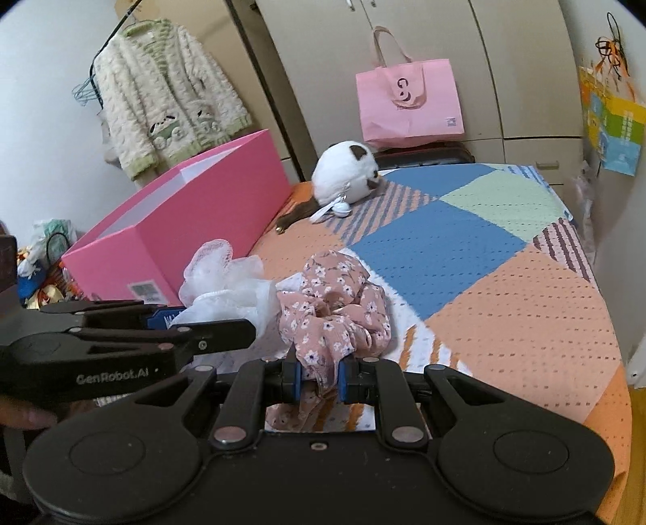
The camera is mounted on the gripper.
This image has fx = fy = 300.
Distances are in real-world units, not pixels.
distance the point at (478, 119) to the point at (121, 188):
165.9 cm
the pink floral scrunchie at (335, 299) or the point at (227, 411) farther away:
the pink floral scrunchie at (335, 299)
closest to lens, the point at (478, 119) or the patchwork bed cover at (485, 283):
the patchwork bed cover at (485, 283)
the point at (556, 148) depth:
73.6 cm
farther from lens, the fluffy cardigan at (166, 97) or the point at (121, 188):
the point at (121, 188)
